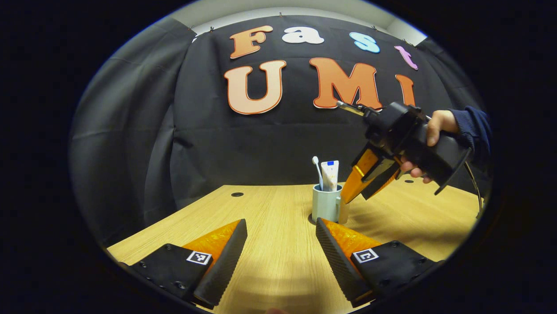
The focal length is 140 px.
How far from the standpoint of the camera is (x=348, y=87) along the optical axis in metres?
0.534

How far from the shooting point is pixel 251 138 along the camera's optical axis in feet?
2.114

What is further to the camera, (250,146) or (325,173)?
(250,146)

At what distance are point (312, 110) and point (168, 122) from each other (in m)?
0.720

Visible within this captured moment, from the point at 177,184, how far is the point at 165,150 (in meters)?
0.207

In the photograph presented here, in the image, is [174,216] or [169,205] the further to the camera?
[169,205]

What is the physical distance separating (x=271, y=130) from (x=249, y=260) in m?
0.557

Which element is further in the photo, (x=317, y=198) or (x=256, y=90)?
(x=256, y=90)

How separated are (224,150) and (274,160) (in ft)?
0.848

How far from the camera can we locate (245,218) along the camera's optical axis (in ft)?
1.231

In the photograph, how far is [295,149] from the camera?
2.063 ft

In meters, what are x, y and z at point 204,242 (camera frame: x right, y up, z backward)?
(-0.062, -0.081, -0.086)

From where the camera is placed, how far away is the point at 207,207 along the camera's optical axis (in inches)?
17.40

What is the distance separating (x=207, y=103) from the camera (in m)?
0.617

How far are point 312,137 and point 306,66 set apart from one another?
1.295 feet

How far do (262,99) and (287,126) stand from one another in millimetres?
187

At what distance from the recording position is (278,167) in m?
0.657

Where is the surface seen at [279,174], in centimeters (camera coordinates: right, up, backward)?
(0.3, -9.4, -66.5)

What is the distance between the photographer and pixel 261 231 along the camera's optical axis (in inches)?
12.20

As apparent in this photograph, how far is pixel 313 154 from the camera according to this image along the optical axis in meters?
0.623

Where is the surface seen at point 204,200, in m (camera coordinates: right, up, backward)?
(-0.300, -0.200, -0.501)
